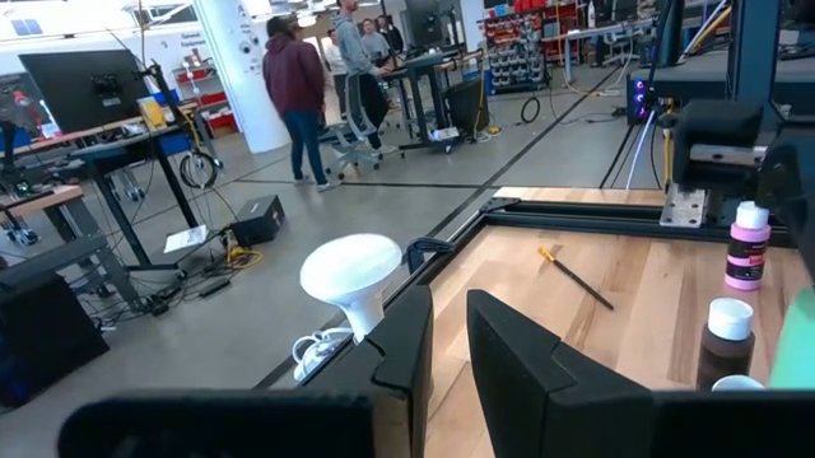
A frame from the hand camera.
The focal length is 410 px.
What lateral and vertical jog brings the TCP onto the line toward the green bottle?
Pointing the fingers straight at the green bottle calls for a shift of 18.6 cm to the right and 8.2 cm down.
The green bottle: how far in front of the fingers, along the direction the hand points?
The forward offset of the green bottle from the gripper's fingertips along the tool axis is 7.7 cm.
